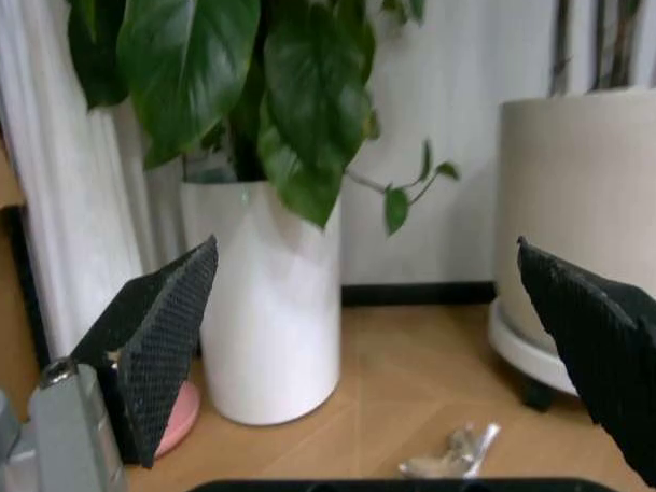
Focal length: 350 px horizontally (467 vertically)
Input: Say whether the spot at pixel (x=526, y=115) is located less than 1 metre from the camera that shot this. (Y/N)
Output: Y.
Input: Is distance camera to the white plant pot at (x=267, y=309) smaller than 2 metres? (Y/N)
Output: Y.
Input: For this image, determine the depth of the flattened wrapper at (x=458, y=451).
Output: 0.637 metres.
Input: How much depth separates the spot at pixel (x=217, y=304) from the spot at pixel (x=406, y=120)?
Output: 0.394 metres.
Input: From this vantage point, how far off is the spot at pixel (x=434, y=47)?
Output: 1.088 metres.
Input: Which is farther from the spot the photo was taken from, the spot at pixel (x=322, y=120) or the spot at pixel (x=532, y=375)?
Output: The spot at pixel (x=532, y=375).
